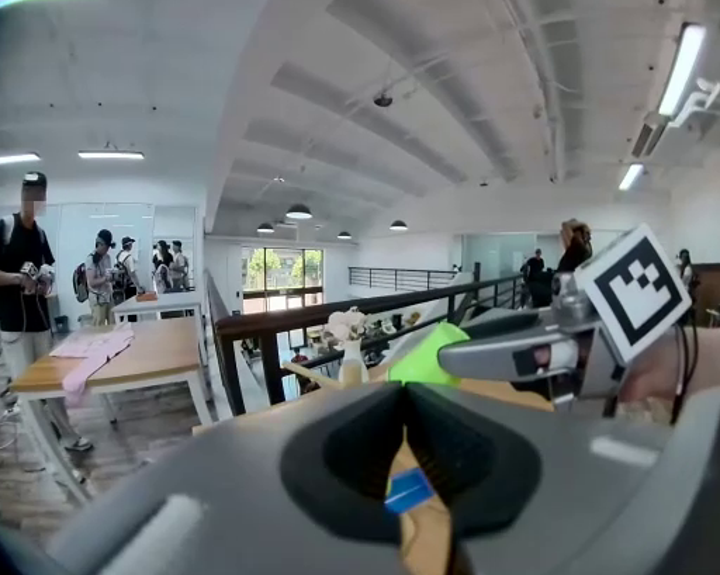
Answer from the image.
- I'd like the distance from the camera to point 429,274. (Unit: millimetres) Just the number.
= 5956
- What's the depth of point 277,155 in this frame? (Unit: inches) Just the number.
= 162.1
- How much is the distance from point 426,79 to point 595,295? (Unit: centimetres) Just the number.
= 322.0
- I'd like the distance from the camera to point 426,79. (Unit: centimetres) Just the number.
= 187.2
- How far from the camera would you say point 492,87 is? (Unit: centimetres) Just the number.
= 179.6
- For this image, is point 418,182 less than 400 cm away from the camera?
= no
